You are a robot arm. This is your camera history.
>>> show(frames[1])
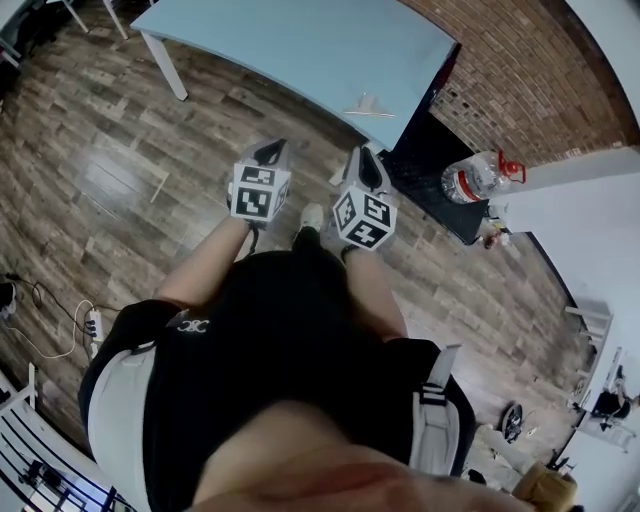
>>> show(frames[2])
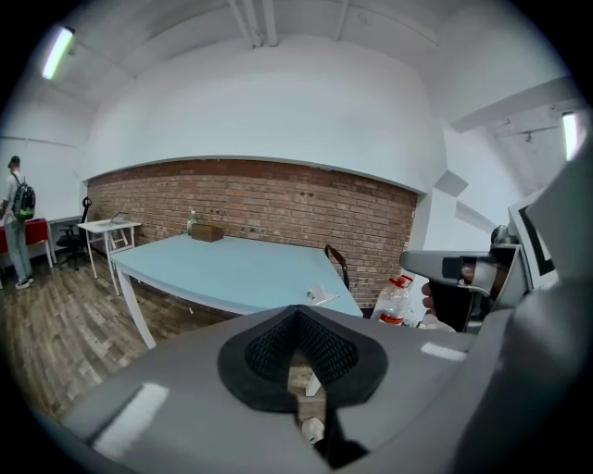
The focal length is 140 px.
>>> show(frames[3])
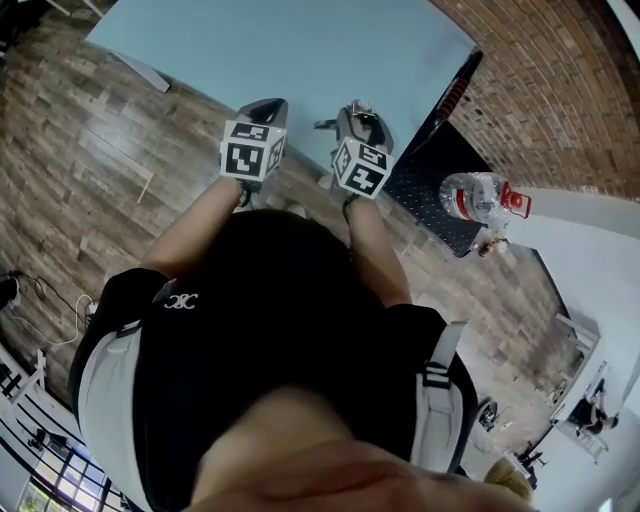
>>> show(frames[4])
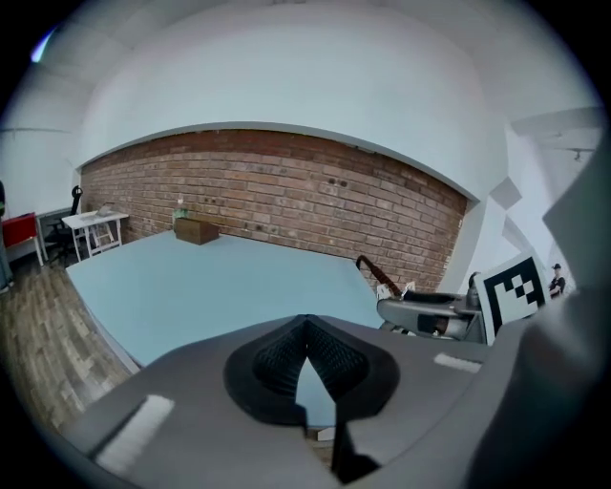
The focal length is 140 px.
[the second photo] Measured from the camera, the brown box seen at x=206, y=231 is 886 mm away.
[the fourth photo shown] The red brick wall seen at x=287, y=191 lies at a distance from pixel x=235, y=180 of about 332 mm.
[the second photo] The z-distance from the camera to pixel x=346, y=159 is 913 mm.
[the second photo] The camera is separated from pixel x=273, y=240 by 1151 mm.
